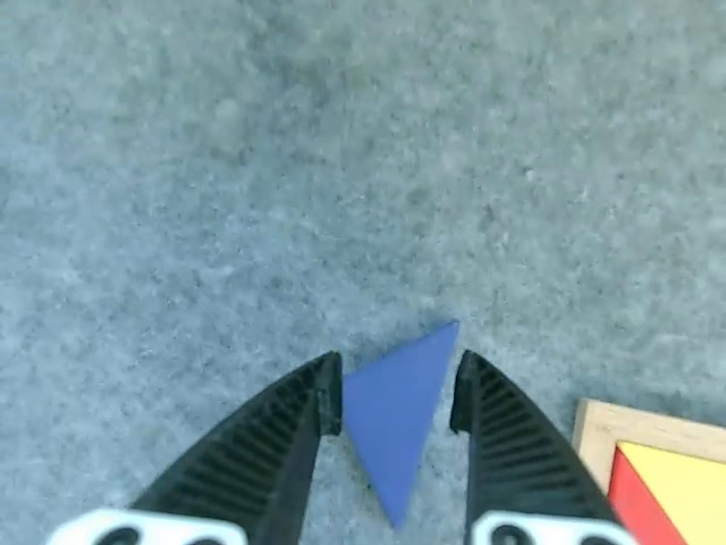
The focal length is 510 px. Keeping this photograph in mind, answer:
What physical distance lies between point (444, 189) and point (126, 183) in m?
0.11

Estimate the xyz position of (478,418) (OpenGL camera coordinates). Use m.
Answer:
(0.020, -0.029, -0.102)

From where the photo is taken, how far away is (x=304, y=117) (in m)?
0.18

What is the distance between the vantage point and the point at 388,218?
17.7 centimetres

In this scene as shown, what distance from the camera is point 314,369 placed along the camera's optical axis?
11.6 centimetres

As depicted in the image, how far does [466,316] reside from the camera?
6.69 inches

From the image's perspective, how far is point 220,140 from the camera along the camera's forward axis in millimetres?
185

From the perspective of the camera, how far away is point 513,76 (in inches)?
7.07

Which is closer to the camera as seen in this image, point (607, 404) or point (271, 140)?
point (607, 404)

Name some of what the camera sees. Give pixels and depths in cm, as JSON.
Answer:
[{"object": "loose blue triangle", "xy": [394, 437], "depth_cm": 16.0}]

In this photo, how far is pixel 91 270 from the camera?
0.18 metres

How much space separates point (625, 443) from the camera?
0.15 m

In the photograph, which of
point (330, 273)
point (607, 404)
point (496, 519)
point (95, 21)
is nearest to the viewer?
point (496, 519)

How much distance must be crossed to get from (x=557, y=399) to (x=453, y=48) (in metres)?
0.12

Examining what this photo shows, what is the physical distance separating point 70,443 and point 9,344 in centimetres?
4.2

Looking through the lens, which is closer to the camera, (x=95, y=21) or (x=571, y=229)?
(x=571, y=229)

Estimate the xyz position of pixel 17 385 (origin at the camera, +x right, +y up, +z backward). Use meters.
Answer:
(-0.125, -0.039, -0.178)

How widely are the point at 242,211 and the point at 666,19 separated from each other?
6.31 inches
